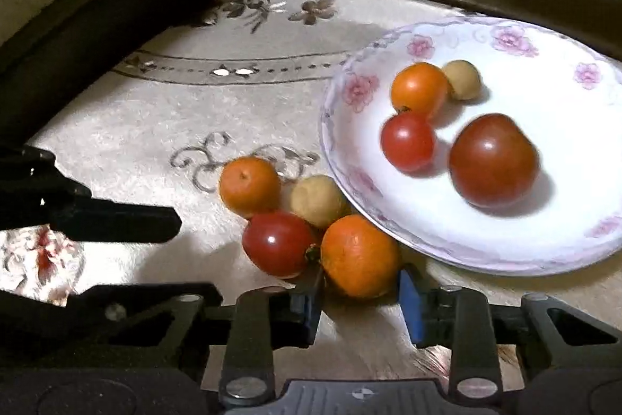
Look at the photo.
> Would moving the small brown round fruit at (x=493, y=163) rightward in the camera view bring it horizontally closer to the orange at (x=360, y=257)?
No
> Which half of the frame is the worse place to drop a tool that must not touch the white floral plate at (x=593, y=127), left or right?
Right
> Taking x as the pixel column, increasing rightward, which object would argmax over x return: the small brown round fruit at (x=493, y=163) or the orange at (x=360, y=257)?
The small brown round fruit
